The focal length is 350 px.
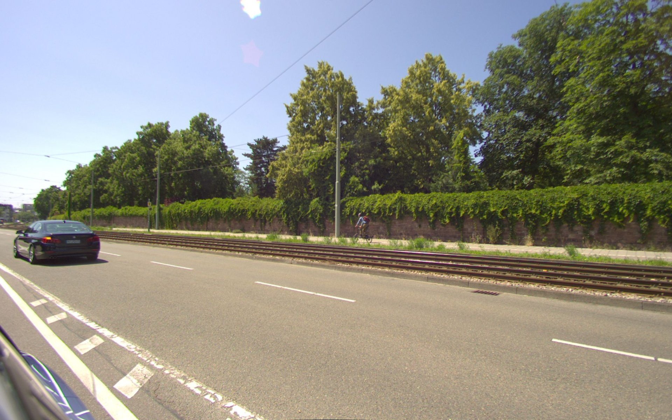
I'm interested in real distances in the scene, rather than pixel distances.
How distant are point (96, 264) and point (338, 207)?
56.0ft

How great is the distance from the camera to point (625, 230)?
15.8 m

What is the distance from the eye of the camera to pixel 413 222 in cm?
2257

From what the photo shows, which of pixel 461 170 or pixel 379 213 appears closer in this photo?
pixel 461 170

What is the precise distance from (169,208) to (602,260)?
144 ft

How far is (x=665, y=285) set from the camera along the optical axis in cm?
803

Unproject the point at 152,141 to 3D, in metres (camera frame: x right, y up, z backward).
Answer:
(-29.58, 10.92, -58.03)

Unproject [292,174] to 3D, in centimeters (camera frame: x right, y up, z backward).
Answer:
(-323, 278, -2932)

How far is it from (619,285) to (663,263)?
5.45 m

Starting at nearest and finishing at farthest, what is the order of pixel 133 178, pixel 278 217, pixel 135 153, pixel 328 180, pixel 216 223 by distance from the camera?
1. pixel 328 180
2. pixel 278 217
3. pixel 216 223
4. pixel 133 178
5. pixel 135 153

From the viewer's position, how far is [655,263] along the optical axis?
11077 mm

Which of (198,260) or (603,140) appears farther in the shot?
(603,140)

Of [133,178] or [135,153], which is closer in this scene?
[133,178]

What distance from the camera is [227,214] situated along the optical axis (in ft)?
117

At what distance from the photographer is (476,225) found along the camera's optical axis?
1986 centimetres

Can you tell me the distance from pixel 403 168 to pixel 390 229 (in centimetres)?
825

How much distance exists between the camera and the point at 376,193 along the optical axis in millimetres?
28562

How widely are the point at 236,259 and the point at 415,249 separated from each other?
832 cm

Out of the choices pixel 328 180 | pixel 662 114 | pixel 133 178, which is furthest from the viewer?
pixel 133 178

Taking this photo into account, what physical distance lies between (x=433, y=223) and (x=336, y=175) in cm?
821

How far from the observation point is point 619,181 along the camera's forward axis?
16571mm

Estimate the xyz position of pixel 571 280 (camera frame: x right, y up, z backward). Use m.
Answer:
(5.54, -1.59, -8.05)

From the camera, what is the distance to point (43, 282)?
7.67 metres
